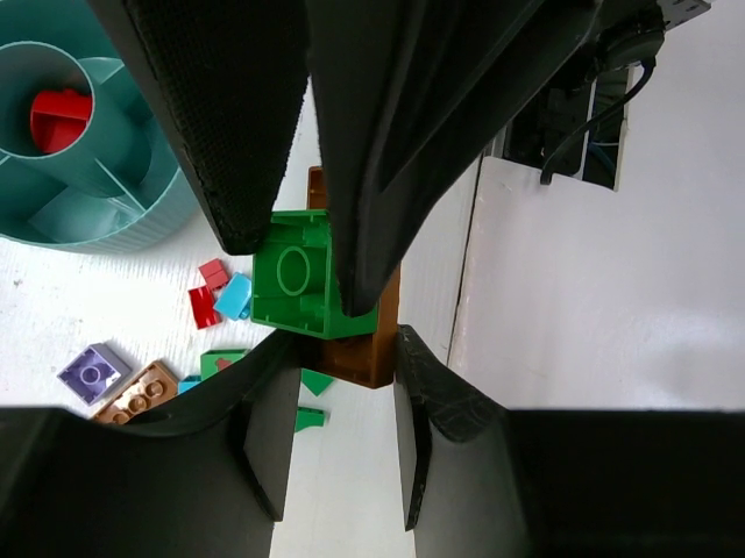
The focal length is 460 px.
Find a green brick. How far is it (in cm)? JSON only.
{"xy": [296, 297], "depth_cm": 12.8}
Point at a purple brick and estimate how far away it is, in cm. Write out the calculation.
Pixel: (91, 374)
Opposite edges: (78, 355), (109, 389)
Span in pixels = √((109 - 78)² + (389 - 355)²) = 46 px
Physical span ≈ 3.3 cm
Distance = focal length × physical span / span in pixels = 460 × 3.3 / 46 = 33.0 cm
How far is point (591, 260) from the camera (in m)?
0.409
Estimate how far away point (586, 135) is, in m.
0.413
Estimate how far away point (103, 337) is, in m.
0.349
